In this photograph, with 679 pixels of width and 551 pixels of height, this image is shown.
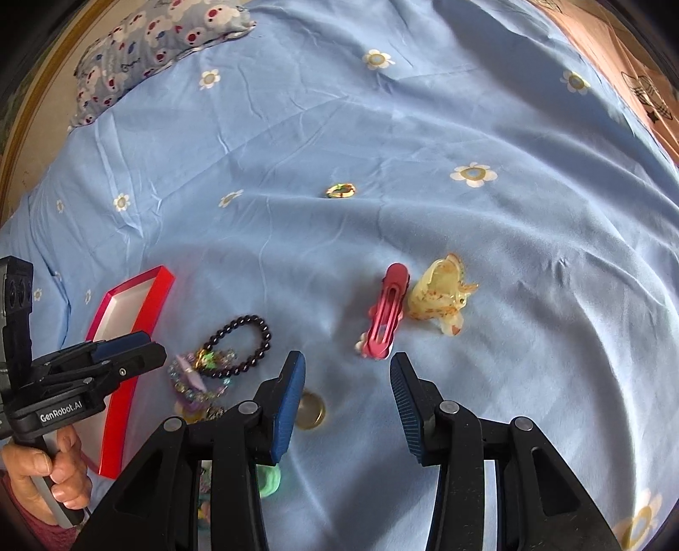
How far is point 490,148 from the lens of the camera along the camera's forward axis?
0.24 metres

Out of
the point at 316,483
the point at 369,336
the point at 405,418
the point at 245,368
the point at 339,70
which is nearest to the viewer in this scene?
the point at 405,418

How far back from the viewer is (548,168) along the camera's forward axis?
0.20 meters

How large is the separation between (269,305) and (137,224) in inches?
19.08

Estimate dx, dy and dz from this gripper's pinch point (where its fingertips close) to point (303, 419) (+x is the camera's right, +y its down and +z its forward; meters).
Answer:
(-0.025, 0.038, 0.006)

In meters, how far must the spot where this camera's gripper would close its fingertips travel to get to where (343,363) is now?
0.02

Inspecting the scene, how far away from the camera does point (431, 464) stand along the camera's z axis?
0.07m

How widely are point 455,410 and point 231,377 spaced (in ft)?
0.53

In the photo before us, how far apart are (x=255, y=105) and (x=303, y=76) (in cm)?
9.9

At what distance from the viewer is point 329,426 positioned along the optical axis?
0.13 m

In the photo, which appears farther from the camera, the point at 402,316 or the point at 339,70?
the point at 339,70

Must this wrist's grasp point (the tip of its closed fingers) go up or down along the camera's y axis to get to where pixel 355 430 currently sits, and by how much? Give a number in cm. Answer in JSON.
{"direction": "down", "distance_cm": 3.6}

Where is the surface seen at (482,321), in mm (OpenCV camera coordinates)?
(78, 17, 134)

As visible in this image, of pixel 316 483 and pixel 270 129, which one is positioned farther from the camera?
pixel 270 129

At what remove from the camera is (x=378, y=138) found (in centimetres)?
30.6

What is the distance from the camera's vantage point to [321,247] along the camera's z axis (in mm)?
209

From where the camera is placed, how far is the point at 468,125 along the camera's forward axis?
0.28m

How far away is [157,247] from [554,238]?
54.3cm

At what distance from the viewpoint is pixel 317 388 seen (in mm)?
145

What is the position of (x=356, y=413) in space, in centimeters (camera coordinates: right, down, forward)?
(0.6, 6.5, 12.7)

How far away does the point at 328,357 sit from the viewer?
15.6 centimetres

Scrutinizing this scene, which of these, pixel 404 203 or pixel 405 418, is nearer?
pixel 405 418

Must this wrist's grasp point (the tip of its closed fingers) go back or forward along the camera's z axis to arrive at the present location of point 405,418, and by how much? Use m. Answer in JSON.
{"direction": "back", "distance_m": 0.043}

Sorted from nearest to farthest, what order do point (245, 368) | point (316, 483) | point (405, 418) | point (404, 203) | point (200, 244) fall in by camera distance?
point (405, 418) < point (316, 483) < point (245, 368) < point (404, 203) < point (200, 244)

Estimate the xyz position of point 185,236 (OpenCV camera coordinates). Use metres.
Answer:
(-0.245, -0.083, 0.341)

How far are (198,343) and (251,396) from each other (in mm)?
91

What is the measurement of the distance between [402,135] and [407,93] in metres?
0.10
